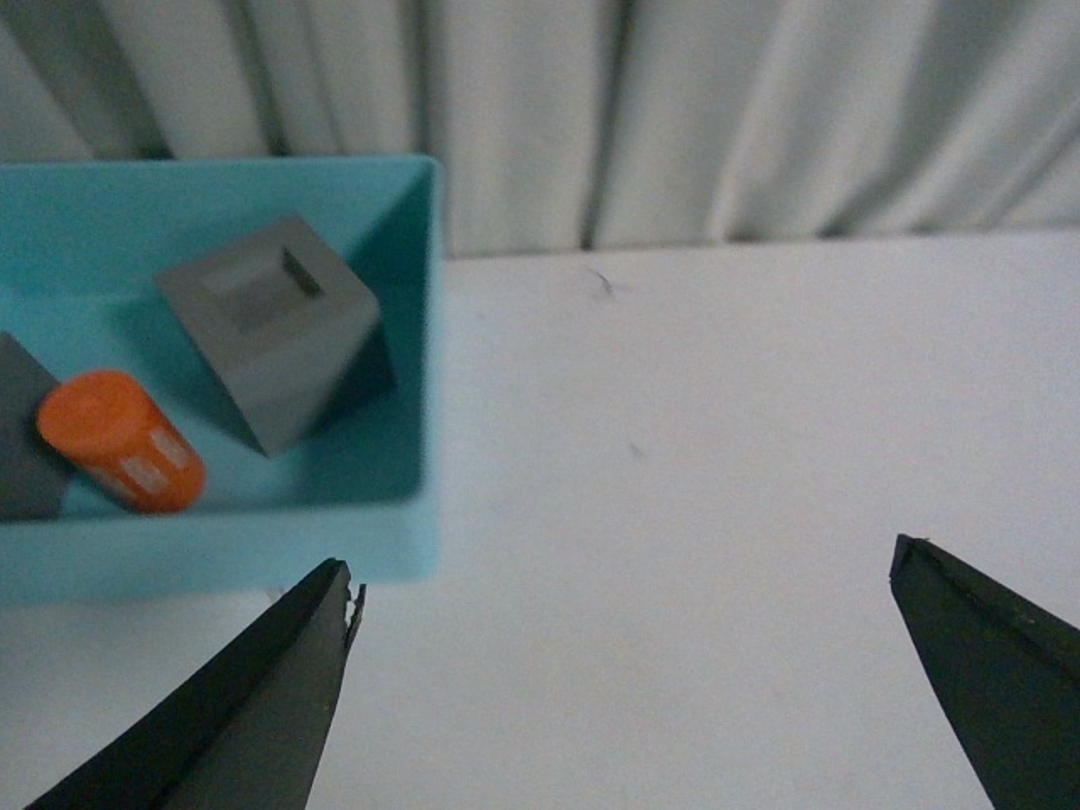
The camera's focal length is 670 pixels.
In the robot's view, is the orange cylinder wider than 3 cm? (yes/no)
Yes.
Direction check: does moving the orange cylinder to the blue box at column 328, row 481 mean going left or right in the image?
Right.
